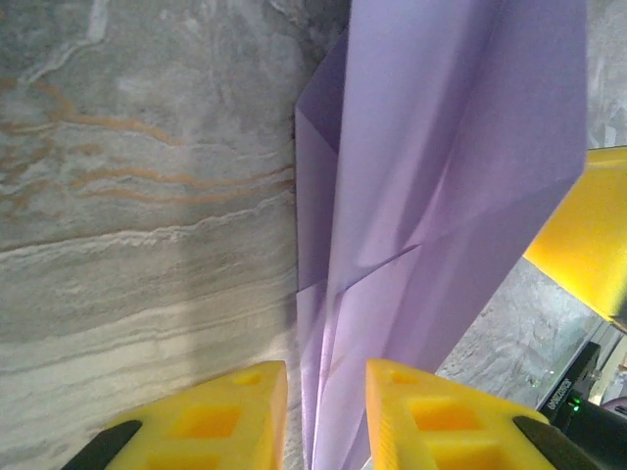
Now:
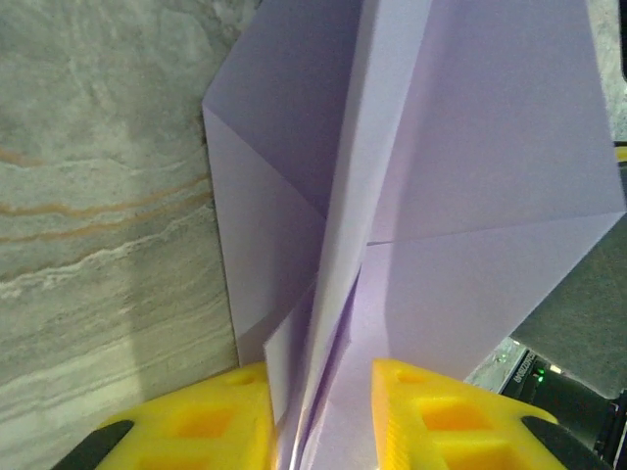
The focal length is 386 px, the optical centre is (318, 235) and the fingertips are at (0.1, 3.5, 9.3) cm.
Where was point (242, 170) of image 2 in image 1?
[320, 163]
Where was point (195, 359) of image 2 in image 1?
[267, 322]
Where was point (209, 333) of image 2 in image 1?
[279, 300]
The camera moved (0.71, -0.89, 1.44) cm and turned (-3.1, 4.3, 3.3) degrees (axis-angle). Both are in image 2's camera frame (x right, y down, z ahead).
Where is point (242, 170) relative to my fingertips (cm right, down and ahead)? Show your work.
In image 1: (320, 163)
Lens distortion: small
Corrected for the turn = (320, 163) rotated by (3.1, -4.3, -3.3) degrees = (286, 142)
Parallax in x = 286 - 242 = 44 px
Pixels from centre = 286 - 318 = -32 px
Depth = (focal length · move right - pixels from centre · move ahead) / parallax = (386 · 0.71 - (-32) · 1.44) / 44 = (274.06 - (-46.08)) / 44 = 320.14 / 44 = 7.3 cm
Right of the camera = (x - centre x) · depth / focal length = (242 - 318) · 7.3 / 386 = -1.4 cm
Down from the camera = (y - centre y) · depth / focal length = (170 - 235) · 7.3 / 386 = -1.2 cm
Offset = (right, down, depth) - fingertips = (-1.4, -1.2, 7.3) - (0.1, 3.5, 9.3) = (-1.5, -4.7, -2.0) cm
Between the fingers? no
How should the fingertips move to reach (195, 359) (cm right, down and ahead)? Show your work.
In image 1: (267, 322)
Lens distortion: small
Corrected for the turn = (267, 322) rotated by (3.1, -4.3, -3.3) degrees = (242, 305)
Parallax in y = 305 - 359 = -54 px
Pixels from centre = 305 - 235 = 70 px
Depth = (focal length · move down - pixels from centre · move ahead) / parallax = (386 · (-0.89) - 70 · 1.44) / (-54) = (-343.54 - 100.8) / (-54) = -444.34 / (-54) = 8.2 cm
Right of the camera = (x - centre x) · depth / focal length = (195 - 318) · 8.2 / 386 = -2.6 cm
Down from the camera = (y - centre y) · depth / focal length = (359 - 235) · 8.2 / 386 = 2.6 cm
Offset = (right, down, depth) - fingertips = (-2.6, 2.6, 8.2) - (0.1, 3.5, 9.3) = (-2.7, -0.9, -1.1) cm
Between the fingers? maybe
